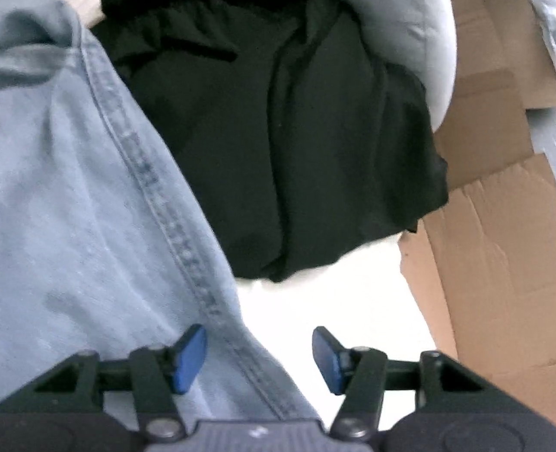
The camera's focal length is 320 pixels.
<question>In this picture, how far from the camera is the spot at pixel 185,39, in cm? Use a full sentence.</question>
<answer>From the lens, the spot at pixel 185,39 is about 14.4 cm away.</answer>
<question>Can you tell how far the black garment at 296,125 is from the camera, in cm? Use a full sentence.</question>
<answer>The black garment at 296,125 sits 14.6 cm from the camera.</answer>
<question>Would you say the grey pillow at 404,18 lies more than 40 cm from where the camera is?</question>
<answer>nope</answer>
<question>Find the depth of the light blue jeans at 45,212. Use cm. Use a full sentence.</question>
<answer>The light blue jeans at 45,212 appears at a camera distance of 11.3 cm.</answer>
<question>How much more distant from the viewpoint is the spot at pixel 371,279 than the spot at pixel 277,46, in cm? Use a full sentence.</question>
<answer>Relative to the camera, the spot at pixel 371,279 is deeper than the spot at pixel 277,46 by 10.0 cm.</answer>
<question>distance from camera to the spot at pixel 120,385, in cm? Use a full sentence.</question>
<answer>The spot at pixel 120,385 is at a depth of 7.8 cm.</answer>
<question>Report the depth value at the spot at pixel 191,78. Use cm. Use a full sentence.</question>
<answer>The camera is separated from the spot at pixel 191,78 by 14.5 cm.</answer>
